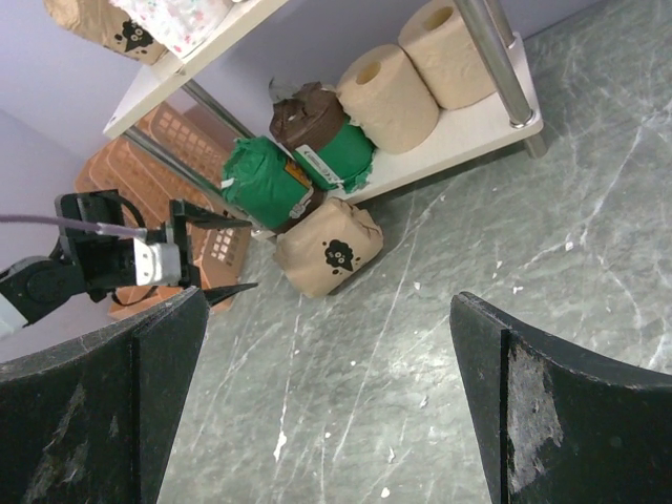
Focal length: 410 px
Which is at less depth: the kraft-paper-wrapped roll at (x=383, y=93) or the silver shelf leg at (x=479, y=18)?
silver shelf leg

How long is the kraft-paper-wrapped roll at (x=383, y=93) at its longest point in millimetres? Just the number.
148

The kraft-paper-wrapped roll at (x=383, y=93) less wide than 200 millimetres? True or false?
true

